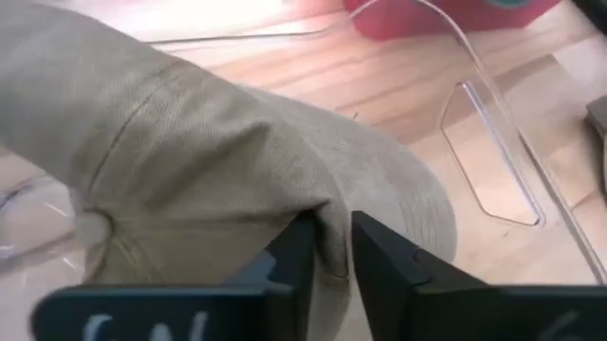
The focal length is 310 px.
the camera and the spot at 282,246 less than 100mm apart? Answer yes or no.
yes

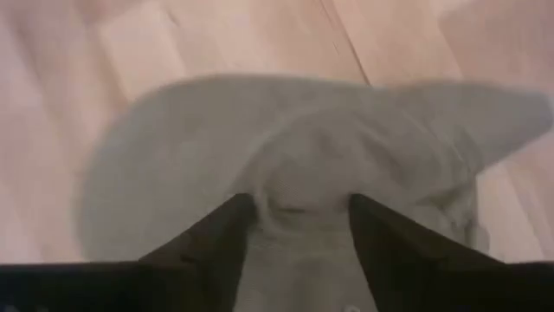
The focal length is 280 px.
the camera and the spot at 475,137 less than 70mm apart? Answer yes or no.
no

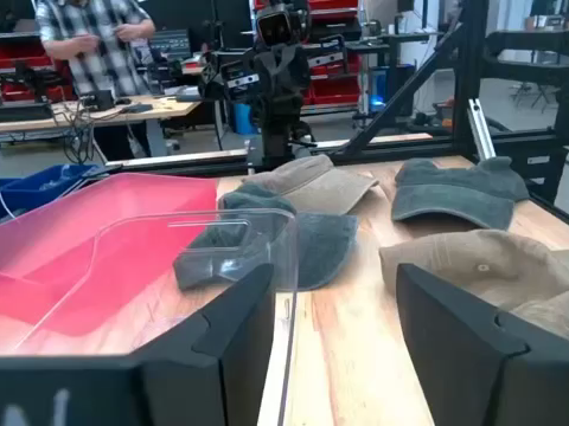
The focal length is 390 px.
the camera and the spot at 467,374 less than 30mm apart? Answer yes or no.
no

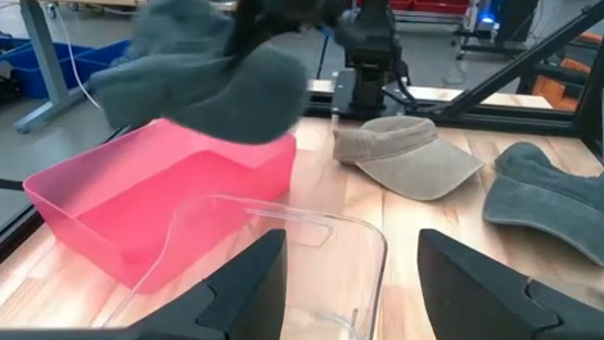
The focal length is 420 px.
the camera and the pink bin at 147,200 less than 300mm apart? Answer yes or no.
no

